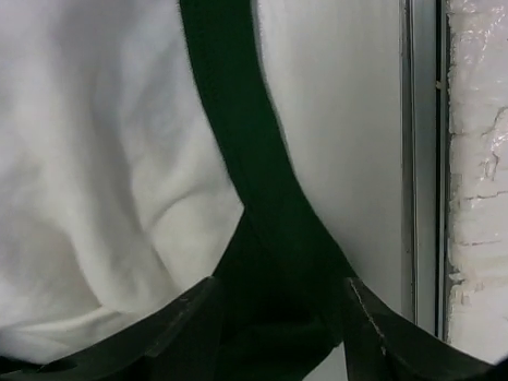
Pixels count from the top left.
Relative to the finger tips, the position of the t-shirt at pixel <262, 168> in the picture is higher.
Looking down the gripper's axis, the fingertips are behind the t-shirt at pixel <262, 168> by 1.7 inches.
